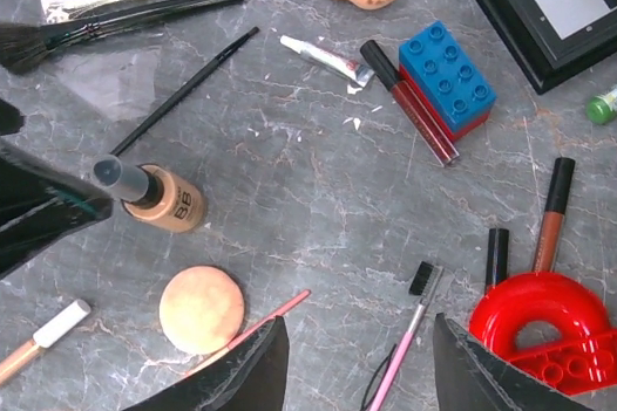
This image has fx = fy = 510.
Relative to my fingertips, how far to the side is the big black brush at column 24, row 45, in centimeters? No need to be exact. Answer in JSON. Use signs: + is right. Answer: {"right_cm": -25}
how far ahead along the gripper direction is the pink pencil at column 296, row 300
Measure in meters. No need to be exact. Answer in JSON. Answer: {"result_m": 0.12}
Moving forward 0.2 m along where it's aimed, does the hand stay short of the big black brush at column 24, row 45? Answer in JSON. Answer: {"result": true}
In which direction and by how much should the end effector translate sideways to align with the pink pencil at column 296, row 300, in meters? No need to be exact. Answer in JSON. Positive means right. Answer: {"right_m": -0.05}
